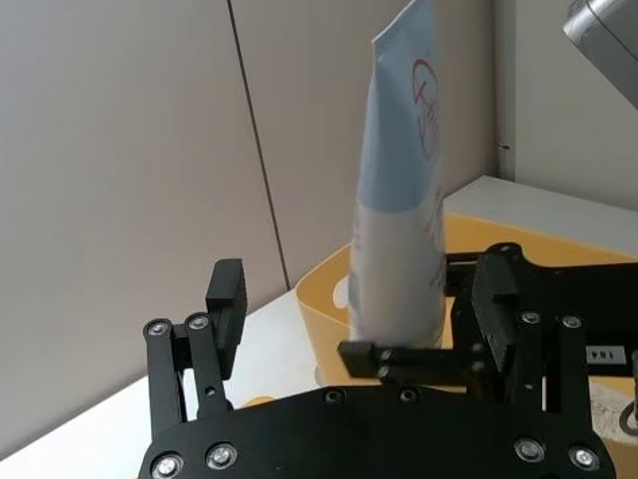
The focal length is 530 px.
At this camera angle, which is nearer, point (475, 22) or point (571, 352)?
point (571, 352)

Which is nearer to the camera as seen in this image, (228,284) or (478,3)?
(228,284)

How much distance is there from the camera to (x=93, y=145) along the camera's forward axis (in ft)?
1.57

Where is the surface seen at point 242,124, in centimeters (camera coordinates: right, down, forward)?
(-8.5, -12.7, 58.6)

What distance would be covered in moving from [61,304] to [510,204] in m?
0.67

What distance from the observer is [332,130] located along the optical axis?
68.5 cm

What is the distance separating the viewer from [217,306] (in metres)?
0.17

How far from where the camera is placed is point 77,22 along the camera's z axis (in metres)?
0.44

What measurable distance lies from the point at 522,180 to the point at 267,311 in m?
0.53

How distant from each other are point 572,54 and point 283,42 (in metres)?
0.46

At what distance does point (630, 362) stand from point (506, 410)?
0.345ft

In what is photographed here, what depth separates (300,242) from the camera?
2.314 feet

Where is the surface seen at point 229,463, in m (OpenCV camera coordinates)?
(-0.019, 0.048, 0.117)

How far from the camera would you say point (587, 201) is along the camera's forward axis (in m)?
0.84

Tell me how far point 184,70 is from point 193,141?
7.1cm

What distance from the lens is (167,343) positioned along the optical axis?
0.16 m

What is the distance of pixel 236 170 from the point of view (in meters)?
0.60

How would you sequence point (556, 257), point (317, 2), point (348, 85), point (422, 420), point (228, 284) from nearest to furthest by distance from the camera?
1. point (422, 420)
2. point (228, 284)
3. point (556, 257)
4. point (317, 2)
5. point (348, 85)

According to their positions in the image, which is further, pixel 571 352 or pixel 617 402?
pixel 617 402

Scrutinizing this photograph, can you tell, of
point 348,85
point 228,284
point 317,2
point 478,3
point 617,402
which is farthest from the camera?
point 478,3

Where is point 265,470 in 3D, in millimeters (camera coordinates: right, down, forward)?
(-11, 48, 114)

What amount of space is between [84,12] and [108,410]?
0.38 meters

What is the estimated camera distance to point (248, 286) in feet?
2.17
